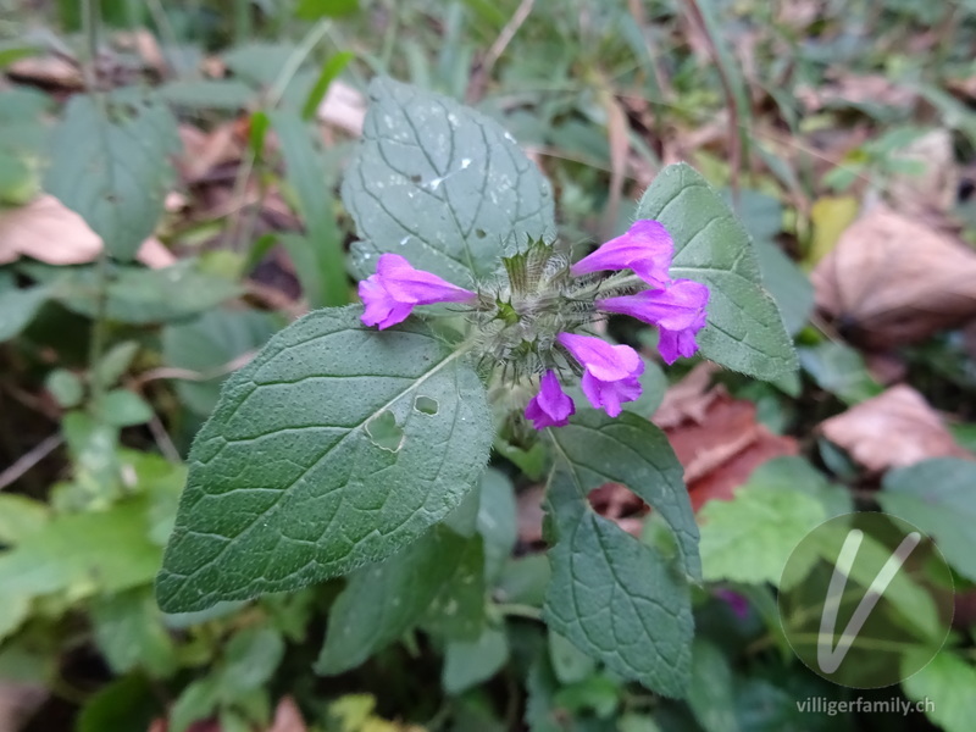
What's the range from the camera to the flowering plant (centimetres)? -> 9.5 cm
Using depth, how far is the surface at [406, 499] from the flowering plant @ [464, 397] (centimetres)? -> 1.3 cm
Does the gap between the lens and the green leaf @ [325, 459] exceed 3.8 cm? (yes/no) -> Yes
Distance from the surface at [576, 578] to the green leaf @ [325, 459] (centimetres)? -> 3.5 cm
